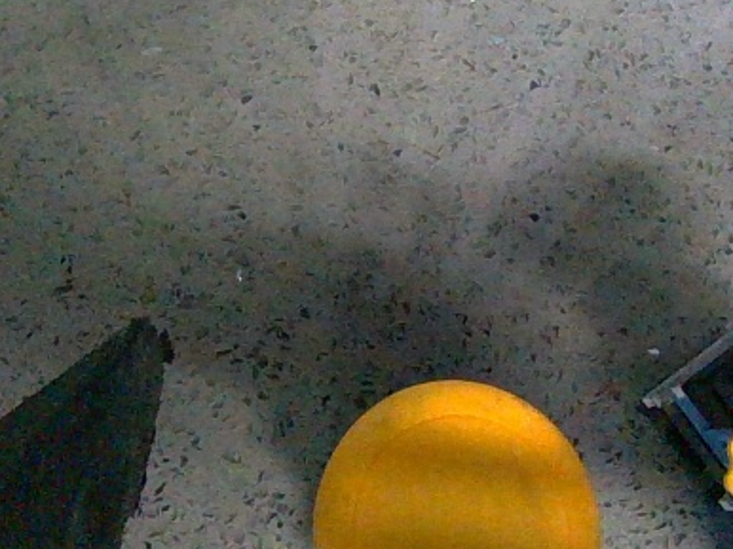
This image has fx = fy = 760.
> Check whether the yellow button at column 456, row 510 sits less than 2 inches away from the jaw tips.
yes
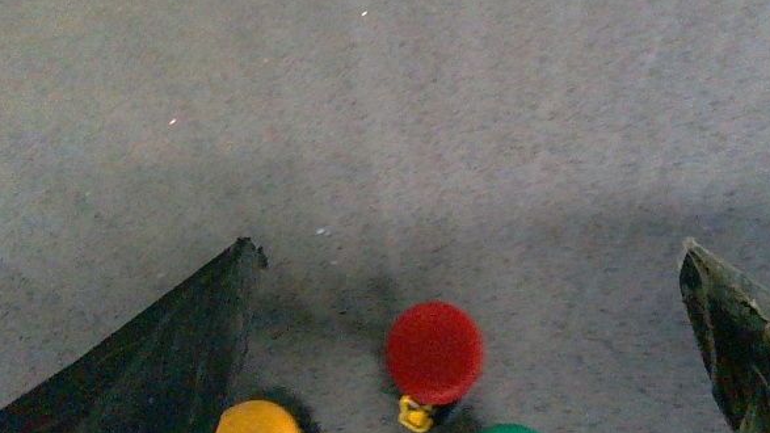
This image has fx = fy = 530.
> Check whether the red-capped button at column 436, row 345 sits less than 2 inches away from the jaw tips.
no
